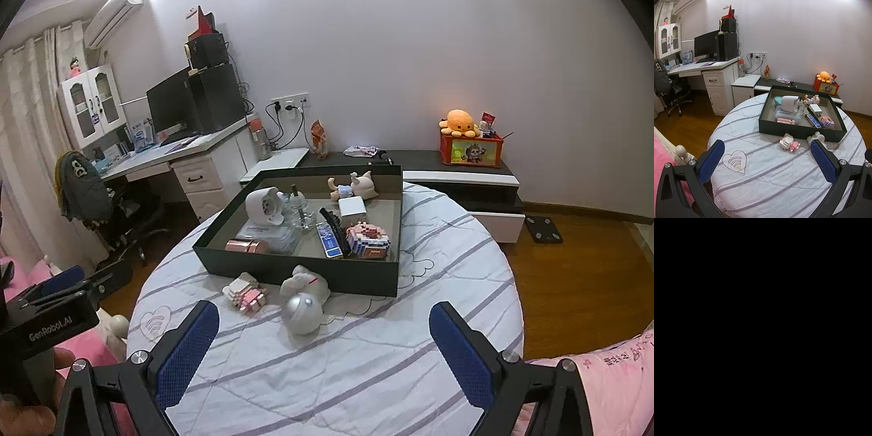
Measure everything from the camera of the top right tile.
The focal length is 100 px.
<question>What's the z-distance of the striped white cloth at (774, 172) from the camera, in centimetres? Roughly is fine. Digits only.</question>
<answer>21</answer>
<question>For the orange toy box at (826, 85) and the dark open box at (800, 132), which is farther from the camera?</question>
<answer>orange toy box</answer>
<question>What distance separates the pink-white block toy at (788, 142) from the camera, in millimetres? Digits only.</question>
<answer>255</answer>
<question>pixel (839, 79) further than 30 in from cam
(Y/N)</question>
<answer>Y</answer>
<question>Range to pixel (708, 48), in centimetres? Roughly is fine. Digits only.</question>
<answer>120</answer>
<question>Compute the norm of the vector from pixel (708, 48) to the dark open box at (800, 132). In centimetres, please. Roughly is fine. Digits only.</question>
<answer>164</answer>
